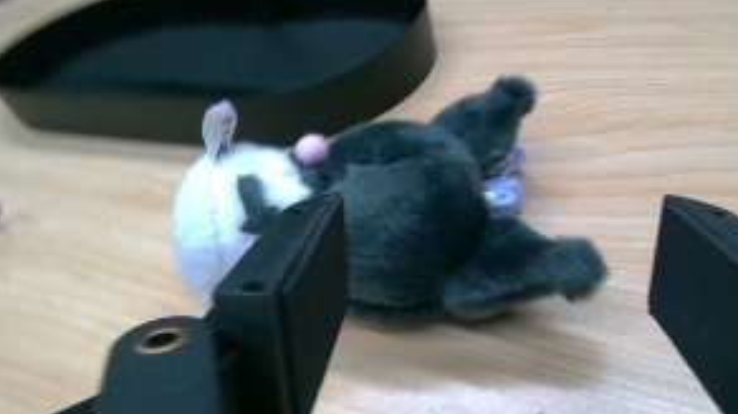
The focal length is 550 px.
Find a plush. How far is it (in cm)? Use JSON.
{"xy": [446, 256], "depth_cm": 15.2}
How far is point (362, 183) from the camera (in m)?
0.157
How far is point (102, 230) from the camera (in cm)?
24.4
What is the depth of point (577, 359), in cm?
15.7
